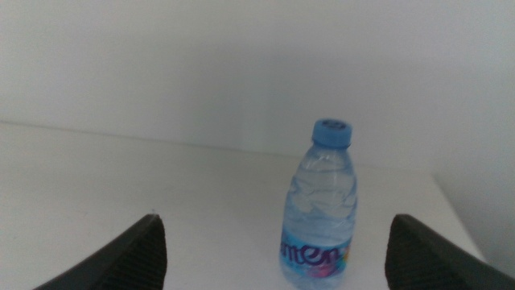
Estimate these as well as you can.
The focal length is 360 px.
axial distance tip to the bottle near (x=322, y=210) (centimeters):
17.2
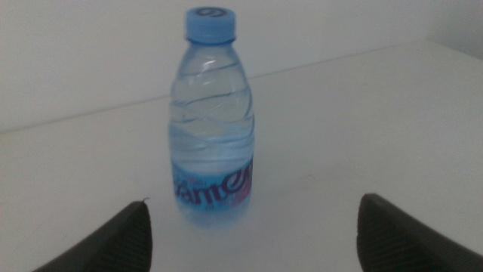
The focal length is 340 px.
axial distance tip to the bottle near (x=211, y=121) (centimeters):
11.9
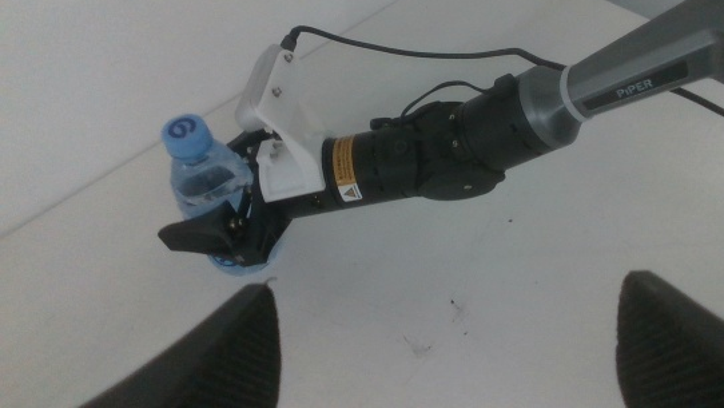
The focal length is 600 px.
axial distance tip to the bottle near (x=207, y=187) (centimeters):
31.0
